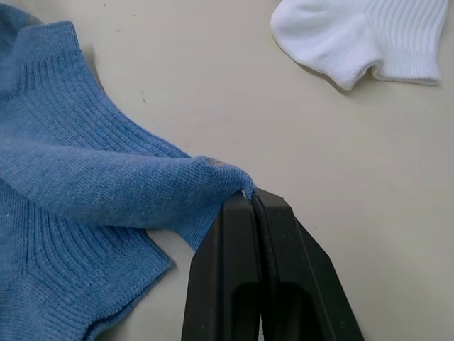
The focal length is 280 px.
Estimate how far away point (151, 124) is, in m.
0.143
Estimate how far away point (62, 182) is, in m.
0.101
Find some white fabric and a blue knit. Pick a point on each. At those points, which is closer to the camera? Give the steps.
White fabric: at (339, 38), depth ≈ 14.9 cm
Blue knit: at (89, 180), depth ≈ 9.9 cm
Depths: 9.9 < 14.9
Closer: blue knit
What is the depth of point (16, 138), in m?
0.132
